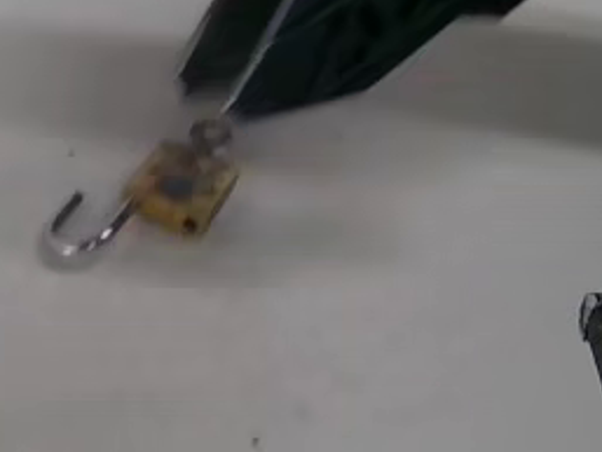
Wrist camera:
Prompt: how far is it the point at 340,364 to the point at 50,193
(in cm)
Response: 8.4

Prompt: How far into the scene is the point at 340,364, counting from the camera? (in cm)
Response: 20.9

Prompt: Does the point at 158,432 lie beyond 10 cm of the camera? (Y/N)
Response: Y.

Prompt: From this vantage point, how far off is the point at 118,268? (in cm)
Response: 21.7

